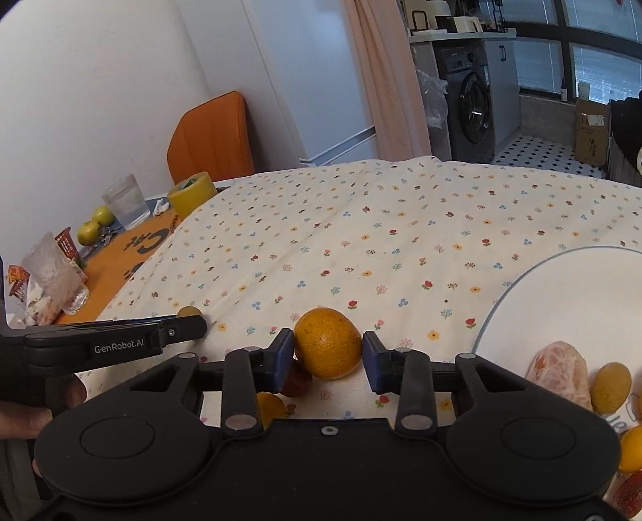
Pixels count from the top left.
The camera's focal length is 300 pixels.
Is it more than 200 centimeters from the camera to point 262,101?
no
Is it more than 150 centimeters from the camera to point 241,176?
no
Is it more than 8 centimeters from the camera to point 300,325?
yes
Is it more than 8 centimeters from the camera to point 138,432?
no
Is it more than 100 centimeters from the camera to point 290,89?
no
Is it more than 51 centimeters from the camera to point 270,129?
yes
